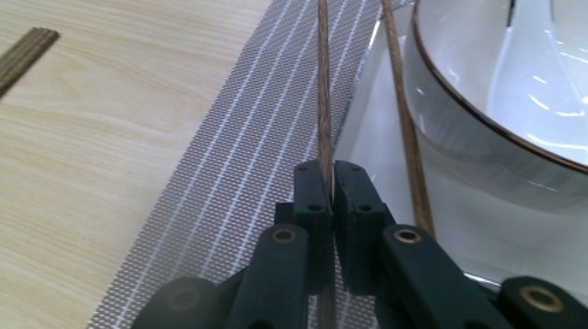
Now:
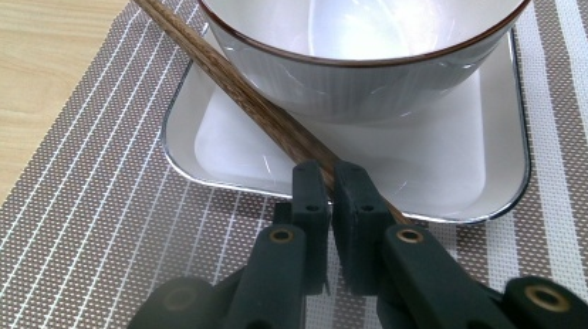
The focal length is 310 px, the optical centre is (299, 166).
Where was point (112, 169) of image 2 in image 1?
[254, 206]
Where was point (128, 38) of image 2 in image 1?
[260, 66]
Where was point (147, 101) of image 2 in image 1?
[284, 136]
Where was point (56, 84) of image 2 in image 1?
[188, 104]
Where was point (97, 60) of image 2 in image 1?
[229, 84]
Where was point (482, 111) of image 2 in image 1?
out of view
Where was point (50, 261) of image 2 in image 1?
hidden
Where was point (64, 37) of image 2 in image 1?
[194, 55]
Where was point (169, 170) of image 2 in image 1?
hidden
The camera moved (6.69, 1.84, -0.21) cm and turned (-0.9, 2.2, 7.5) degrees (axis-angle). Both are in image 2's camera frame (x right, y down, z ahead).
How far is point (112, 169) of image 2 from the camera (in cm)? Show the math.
Same point in image 1: (254, 206)
Lens distortion: small
Corrected for the turn = (254, 206) rotated by (0.9, -2.2, -7.5) degrees = (247, 208)
Parallax in x = 247 − 112 = 135 px
Pixels from centre = 247 − 299 = -52 px
Depth = (focal length × move right − pixels from centre × move ahead) / parallax = (310 × 6.69 − (-52) × (-0.21)) / 135 = (2073.9 − 10.92) / 135 = 2062.98 / 135 = 15.3 cm
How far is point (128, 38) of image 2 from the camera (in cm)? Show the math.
Same point in image 1: (260, 66)
Lens distortion: small
Corrected for the turn = (260, 66) rotated by (0.9, -2.2, -7.5) degrees = (234, 67)
Parallax in x = 234 − 128 = 106 px
Pixels from centre = 234 − 299 = -65 px
Depth = (focal length × move right − pixels from centre × move ahead) / parallax = (310 × 6.69 − (-65) × (-0.21)) / 106 = (2073.9 − 13.65) / 106 = 2060.25 / 106 = 19.4 cm
